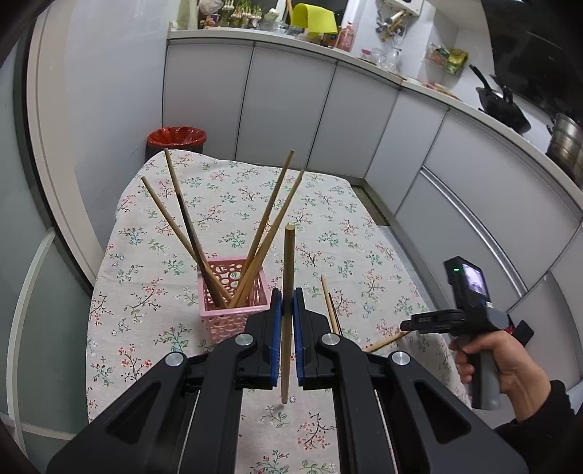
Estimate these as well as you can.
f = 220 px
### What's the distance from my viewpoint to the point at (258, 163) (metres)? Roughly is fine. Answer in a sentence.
The camera is 1.15 meters from the point at (258, 163).

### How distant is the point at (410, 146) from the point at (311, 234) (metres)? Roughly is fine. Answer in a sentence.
I'd say 0.86 meters.

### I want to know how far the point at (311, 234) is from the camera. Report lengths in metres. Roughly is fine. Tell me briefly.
Approximately 0.48 meters.

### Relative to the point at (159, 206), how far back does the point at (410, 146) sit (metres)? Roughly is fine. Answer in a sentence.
That's about 0.73 meters.

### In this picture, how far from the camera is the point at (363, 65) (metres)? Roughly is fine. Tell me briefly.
About 0.81 meters.

